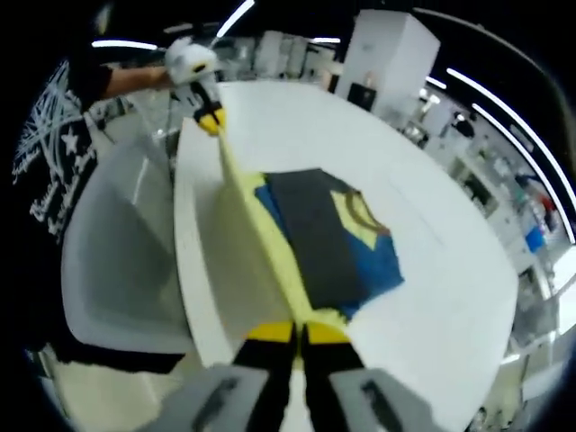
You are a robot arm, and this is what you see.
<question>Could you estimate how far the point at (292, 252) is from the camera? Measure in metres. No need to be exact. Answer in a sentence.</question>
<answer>Looking through the camera, the point at (292, 252) is about 0.30 m away.</answer>
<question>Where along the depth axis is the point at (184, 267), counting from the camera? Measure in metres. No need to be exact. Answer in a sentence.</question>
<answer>In this image, the depth of the point at (184, 267) is roughly 0.25 m.</answer>
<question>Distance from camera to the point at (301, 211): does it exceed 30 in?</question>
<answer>no</answer>
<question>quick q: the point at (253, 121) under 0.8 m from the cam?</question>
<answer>yes</answer>
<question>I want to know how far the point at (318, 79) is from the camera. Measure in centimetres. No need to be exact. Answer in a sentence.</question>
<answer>The distance between the lens and the point at (318, 79) is 421 cm.</answer>
